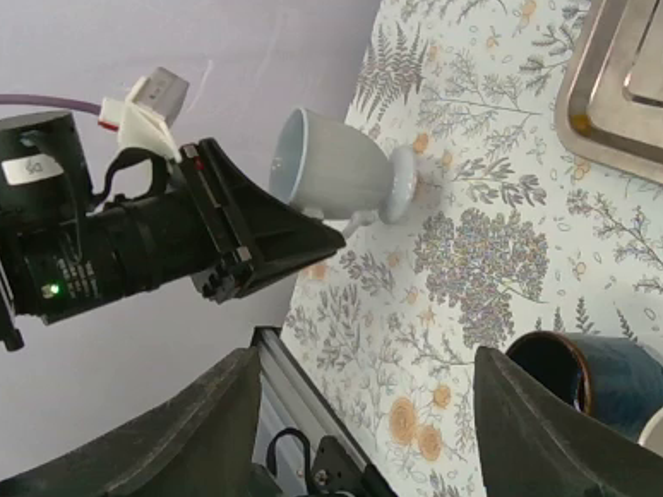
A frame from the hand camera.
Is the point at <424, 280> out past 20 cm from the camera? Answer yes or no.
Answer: yes
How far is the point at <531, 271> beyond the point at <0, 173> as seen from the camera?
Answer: around 8.0 cm
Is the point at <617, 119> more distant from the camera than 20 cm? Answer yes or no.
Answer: yes
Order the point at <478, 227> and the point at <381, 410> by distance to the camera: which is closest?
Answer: the point at <478, 227>
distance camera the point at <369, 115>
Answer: around 68.4 cm
